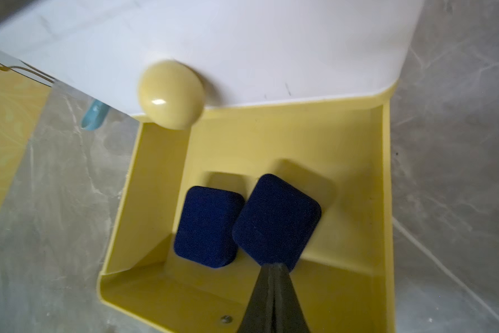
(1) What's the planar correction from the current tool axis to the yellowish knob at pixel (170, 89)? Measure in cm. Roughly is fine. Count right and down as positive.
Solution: -4, -8
